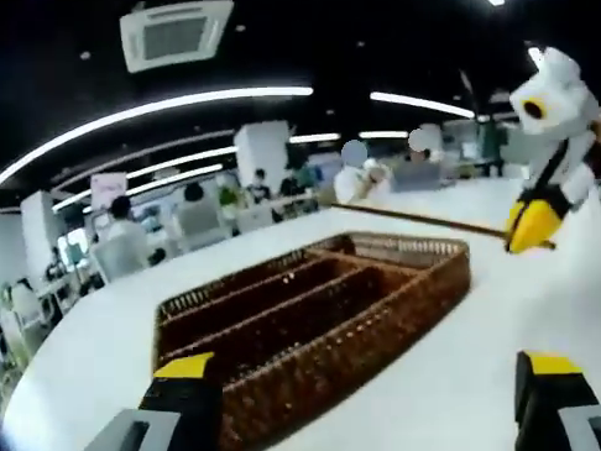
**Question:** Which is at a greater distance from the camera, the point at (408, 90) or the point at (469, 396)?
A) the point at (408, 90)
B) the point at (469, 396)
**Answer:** A

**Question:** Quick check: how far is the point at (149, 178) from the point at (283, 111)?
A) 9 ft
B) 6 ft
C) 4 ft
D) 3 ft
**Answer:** A

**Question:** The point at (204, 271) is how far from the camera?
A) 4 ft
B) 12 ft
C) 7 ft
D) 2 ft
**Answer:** D

